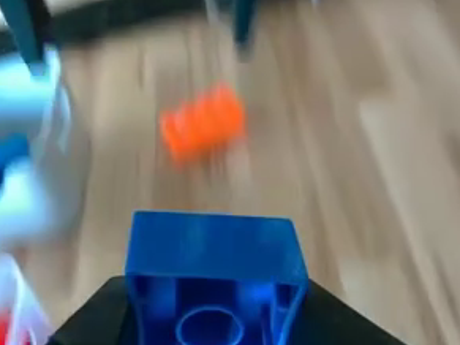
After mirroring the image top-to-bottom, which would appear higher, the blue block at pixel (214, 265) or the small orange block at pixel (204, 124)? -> the blue block
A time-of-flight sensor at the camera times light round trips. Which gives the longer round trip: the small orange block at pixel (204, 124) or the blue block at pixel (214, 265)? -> the small orange block
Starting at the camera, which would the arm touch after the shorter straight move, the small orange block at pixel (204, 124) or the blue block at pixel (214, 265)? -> the blue block
